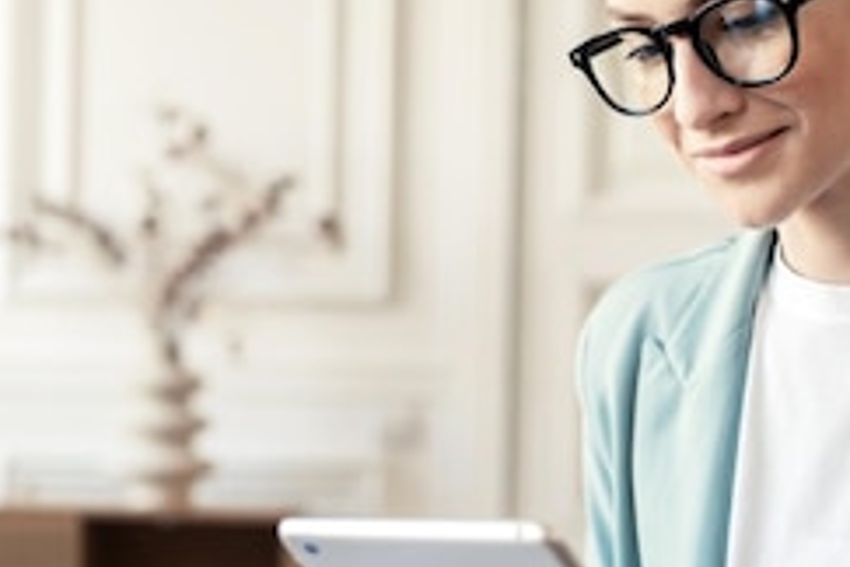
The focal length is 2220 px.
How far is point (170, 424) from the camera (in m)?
3.590
